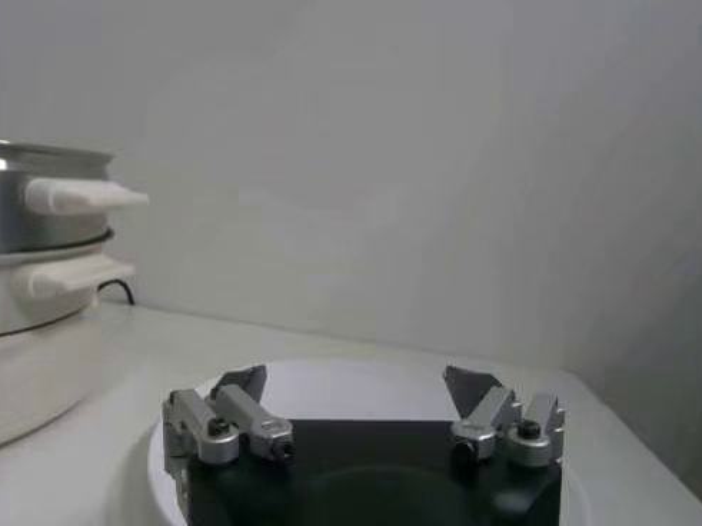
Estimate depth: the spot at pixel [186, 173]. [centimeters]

65.7 centimeters

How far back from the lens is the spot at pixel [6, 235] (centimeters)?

30.0 centimeters

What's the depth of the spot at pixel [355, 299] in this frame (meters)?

0.661 meters

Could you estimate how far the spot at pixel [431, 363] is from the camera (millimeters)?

612 millimeters

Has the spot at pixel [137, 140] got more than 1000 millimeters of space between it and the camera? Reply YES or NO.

NO

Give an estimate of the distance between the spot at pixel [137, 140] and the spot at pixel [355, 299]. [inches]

15.2 inches

